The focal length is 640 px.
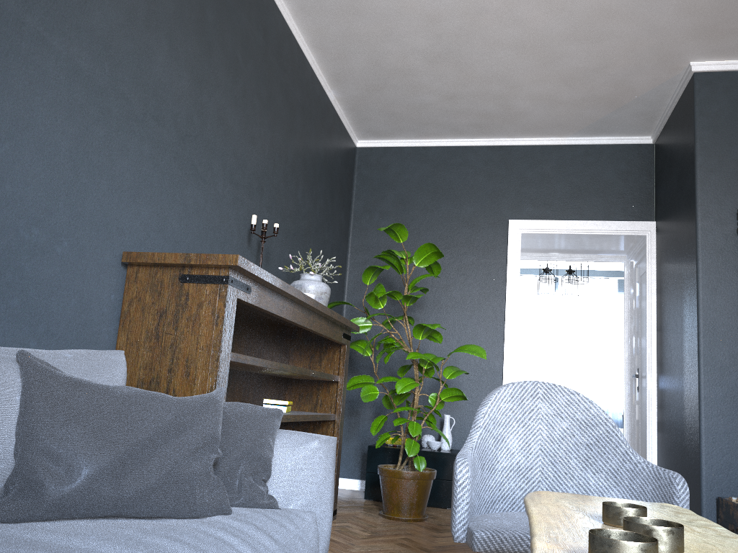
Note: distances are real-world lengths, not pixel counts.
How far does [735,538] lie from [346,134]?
189 inches

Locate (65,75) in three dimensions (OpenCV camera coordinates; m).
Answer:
(-0.96, -0.67, 2.01)

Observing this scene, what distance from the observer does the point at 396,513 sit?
3.93 meters

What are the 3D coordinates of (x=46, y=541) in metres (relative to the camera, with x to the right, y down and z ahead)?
(-0.58, 0.45, 1.14)

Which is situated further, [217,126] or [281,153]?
[281,153]

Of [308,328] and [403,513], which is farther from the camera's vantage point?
[403,513]

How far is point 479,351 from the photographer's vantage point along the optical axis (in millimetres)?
3912

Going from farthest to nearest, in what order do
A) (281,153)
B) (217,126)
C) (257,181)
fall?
(281,153), (257,181), (217,126)

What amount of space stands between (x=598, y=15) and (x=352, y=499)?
3.56m

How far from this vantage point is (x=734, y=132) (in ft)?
13.1

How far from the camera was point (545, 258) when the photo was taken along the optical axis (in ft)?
20.2

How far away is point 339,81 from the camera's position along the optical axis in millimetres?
4688

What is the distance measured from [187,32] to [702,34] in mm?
2988

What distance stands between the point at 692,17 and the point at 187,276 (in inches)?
127

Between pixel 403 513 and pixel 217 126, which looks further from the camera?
pixel 403 513

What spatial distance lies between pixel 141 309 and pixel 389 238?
11.2ft

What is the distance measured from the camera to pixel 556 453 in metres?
2.01

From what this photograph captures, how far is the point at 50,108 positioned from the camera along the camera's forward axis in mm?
1954

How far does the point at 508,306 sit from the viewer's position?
5.17 metres

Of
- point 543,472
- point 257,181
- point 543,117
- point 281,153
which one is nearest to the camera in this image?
point 543,472

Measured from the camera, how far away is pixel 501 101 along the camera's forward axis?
4.82 m

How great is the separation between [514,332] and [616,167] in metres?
1.60

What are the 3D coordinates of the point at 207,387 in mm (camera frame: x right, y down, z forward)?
(-551, 346, 2186)
